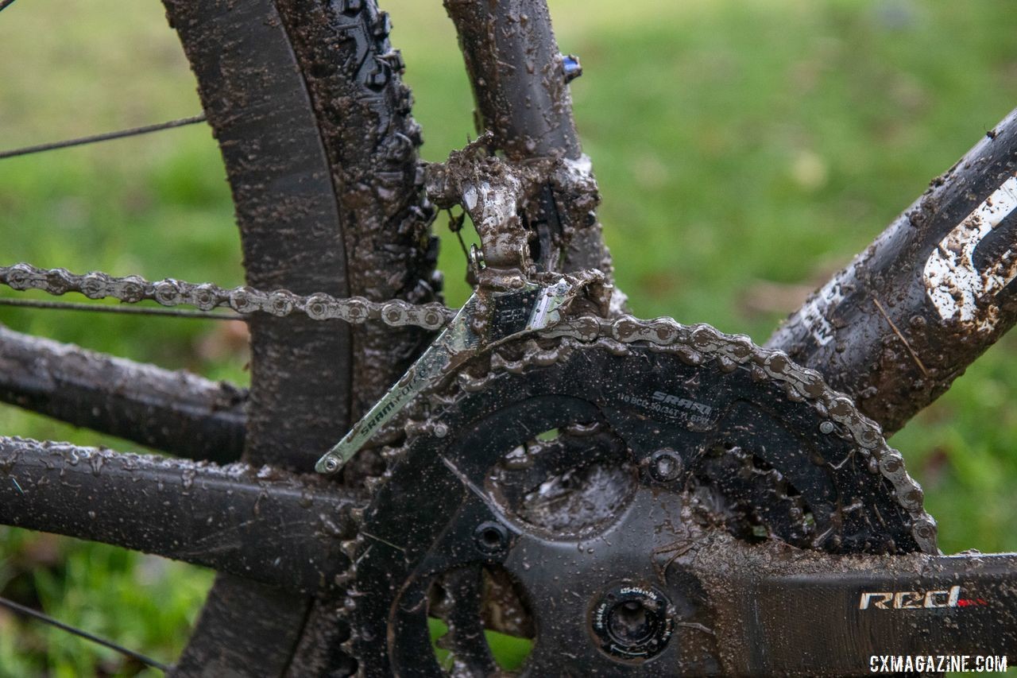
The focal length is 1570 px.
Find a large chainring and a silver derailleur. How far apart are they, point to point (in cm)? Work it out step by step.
Large chainring: at (609, 501), depth: about 55.0 cm
Silver derailleur: at (493, 273), depth: about 51.8 cm
Difference in the image plane: about 8.8 cm
Depth difference = 55.0 - 51.8 = 3.2 cm
Total distance = sqrt(difference in the image plane^2 + depth difference^2) = sqrt(8.8^2 + 3.2^2) = 9.4 cm
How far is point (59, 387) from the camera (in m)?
0.64
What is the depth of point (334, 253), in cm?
56.8
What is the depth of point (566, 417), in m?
0.52
